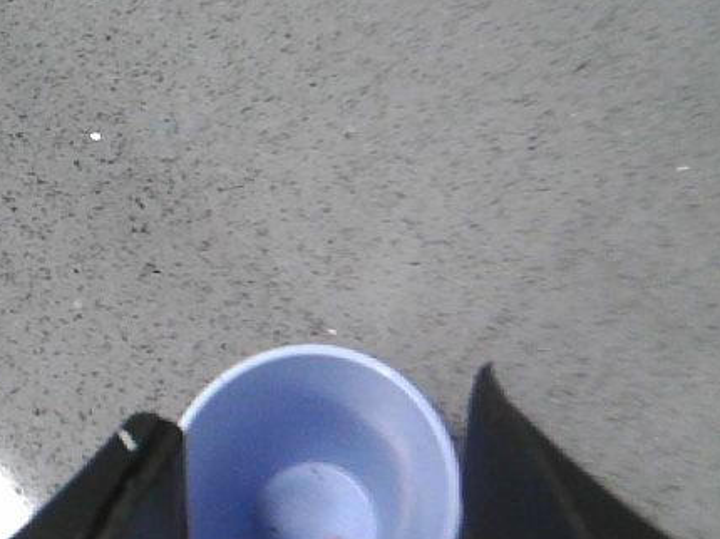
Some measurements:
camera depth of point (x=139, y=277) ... 34.8 cm.
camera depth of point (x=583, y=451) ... 33.1 cm.
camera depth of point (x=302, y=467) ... 32.0 cm.
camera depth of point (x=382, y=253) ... 35.9 cm.
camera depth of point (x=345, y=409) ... 26.6 cm.
